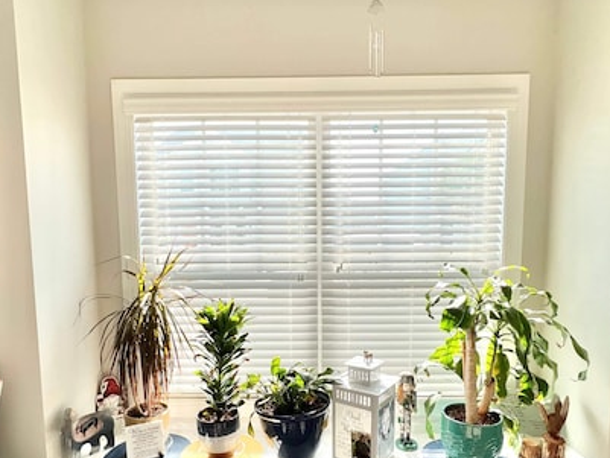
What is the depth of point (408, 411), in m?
1.991
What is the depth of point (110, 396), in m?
1.983
